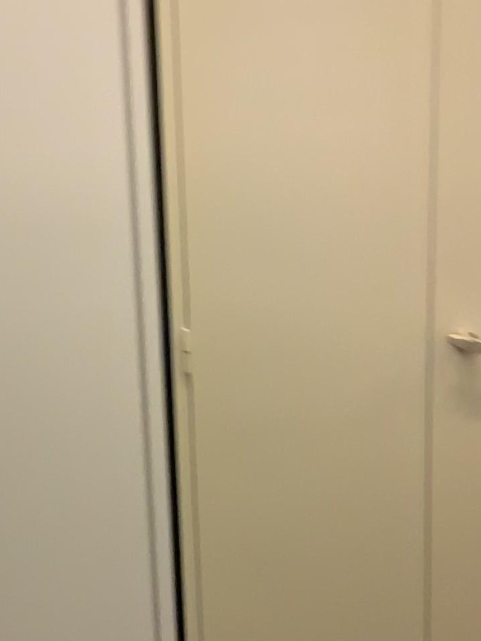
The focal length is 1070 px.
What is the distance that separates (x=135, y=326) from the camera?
2053 mm

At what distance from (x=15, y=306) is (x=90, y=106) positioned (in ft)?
1.34

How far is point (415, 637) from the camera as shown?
2237 mm

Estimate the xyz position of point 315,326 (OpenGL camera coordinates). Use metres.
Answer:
(0.14, -0.01, -2.08)

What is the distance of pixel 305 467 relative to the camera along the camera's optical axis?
2.15 m

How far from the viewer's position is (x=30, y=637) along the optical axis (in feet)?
7.21

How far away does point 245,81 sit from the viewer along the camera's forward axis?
78.4 inches

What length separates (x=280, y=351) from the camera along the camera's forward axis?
209 cm

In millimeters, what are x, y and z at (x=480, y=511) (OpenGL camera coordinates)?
(479, -384, -2180)

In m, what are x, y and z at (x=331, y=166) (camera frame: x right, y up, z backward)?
(0.17, 0.28, -2.02)

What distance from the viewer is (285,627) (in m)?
2.22

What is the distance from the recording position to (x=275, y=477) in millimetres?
2147

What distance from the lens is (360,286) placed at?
2074 mm
